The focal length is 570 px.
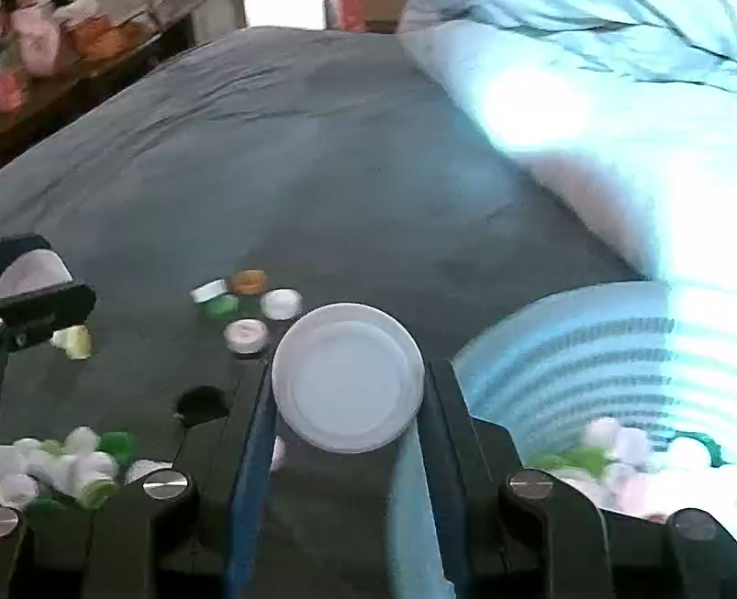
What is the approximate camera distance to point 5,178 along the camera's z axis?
0.715m

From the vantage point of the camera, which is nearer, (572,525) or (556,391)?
(572,525)

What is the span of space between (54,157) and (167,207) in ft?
0.953

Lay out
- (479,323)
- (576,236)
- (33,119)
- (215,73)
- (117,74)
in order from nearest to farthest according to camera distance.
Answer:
1. (479,323)
2. (576,236)
3. (215,73)
4. (33,119)
5. (117,74)

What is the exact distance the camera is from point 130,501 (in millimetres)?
76

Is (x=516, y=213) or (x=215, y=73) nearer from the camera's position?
(x=516, y=213)

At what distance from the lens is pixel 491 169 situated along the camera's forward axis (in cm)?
71.6

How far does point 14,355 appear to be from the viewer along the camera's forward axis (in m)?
0.461

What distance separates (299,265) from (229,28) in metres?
2.570

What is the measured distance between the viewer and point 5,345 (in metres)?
0.155

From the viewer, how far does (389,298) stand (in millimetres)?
535

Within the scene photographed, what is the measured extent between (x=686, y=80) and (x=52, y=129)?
1.558 meters

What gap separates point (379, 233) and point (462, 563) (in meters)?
0.550

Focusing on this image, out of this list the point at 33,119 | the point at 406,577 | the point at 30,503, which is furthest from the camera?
the point at 33,119

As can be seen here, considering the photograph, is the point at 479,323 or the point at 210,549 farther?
the point at 479,323

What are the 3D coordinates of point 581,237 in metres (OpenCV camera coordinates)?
(0.240, -0.066, 0.602)

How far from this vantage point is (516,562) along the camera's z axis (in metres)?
0.072

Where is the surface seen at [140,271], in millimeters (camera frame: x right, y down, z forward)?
(-240, -27, 564)

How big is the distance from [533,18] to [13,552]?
98.3 cm

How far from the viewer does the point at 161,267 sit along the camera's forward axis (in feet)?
1.859

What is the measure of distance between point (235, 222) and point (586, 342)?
41.7 centimetres

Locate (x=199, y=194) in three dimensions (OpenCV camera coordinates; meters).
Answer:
(-0.213, -0.131, 0.680)

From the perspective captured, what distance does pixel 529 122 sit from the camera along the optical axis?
2.312 feet
